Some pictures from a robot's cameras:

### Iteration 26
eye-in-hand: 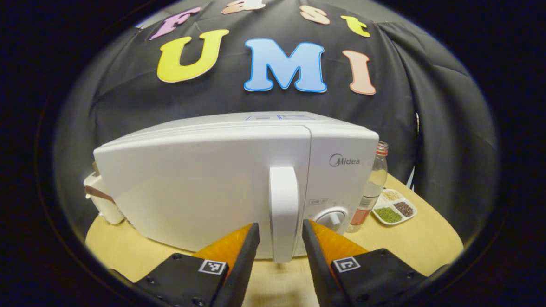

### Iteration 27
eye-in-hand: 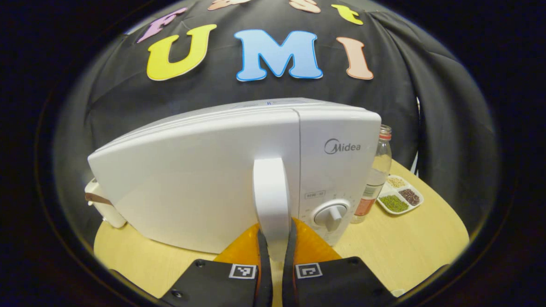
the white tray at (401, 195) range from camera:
280 mm
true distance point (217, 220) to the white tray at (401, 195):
445 mm

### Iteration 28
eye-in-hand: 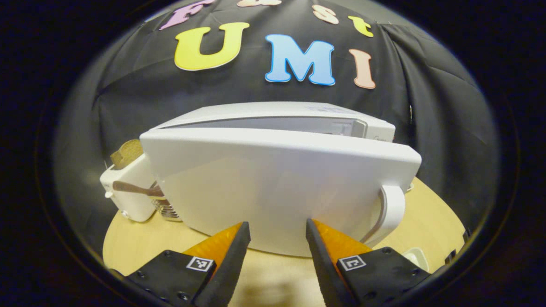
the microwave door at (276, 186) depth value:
128 mm
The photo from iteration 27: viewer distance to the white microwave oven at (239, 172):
113 mm
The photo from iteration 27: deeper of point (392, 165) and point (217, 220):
point (392, 165)
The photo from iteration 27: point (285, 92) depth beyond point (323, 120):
477 mm
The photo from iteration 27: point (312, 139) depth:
103 mm
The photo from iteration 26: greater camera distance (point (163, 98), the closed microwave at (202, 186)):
point (163, 98)
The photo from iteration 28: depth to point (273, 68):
577 mm
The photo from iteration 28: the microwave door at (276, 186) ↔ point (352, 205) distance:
76 mm
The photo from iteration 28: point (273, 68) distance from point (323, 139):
636 mm
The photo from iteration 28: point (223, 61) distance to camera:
502 mm
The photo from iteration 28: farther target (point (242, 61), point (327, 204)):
point (242, 61)
